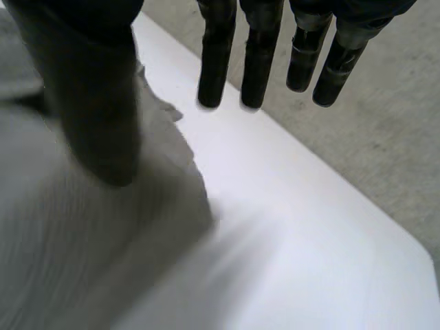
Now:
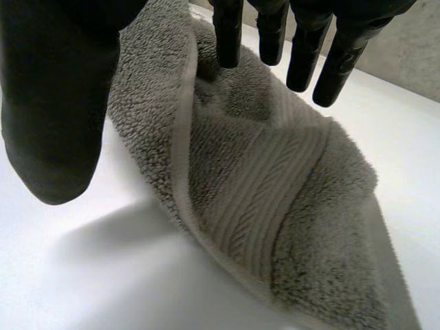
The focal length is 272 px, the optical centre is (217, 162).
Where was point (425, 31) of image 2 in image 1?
[283, 73]
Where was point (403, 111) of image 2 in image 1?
[252, 131]
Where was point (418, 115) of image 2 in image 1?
[261, 137]
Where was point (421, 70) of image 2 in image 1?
[279, 102]
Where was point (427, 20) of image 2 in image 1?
[285, 65]
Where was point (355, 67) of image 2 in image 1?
[236, 88]
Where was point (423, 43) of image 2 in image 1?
[282, 82]
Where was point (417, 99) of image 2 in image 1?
[270, 124]
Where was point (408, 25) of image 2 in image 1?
[274, 64]
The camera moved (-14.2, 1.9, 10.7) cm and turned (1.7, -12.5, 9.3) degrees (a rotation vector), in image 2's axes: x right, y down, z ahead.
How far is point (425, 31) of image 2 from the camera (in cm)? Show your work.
Same point in image 1: (283, 73)
Lens distortion: small
With the camera's turn undone = (283, 73) rotated by (-1.7, 12.5, -9.3) degrees = (333, 60)
Parallax in x = 333 - 425 = -92 px
Pixels from centre = 333 - 217 = 116 px
Depth = (focal length * move right - pixels from centre * move ahead) / parallax = (272 * (-14.2) - 116 * 10.7) / (-92) = (-3862.4 - 1241.2) / (-92) = -5103.6 / (-92) = 55.5 cm
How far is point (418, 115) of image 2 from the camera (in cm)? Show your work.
Same point in image 1: (261, 137)
Lens distortion: small
With the camera's turn undone = (261, 137) rotated by (-1.7, 12.5, -9.3) degrees = (320, 132)
Parallax in x = 320 - 418 = -98 px
Pixels from centre = 320 - 217 = 103 px
Depth = (focal length * move right - pixels from centre * move ahead) / parallax = (272 * (-14.2) - 103 * 10.7) / (-98) = (-3862.4 - 1102.1) / (-98) = -4964.5 / (-98) = 50.7 cm
